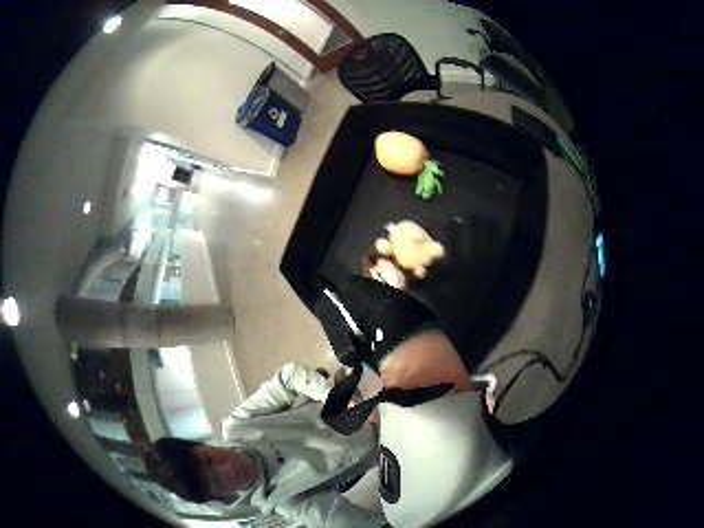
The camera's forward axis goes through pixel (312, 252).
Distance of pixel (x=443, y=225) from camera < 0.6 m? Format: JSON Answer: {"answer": true}
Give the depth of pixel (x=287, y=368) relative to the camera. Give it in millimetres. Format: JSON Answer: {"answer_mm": 551}
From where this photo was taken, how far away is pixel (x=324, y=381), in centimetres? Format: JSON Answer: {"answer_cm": 49.5}
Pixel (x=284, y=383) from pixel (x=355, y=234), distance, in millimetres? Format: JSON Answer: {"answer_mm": 563}
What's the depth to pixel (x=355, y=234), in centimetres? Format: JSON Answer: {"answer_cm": 38.2}
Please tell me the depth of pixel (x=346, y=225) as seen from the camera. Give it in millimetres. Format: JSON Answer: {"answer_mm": 401}
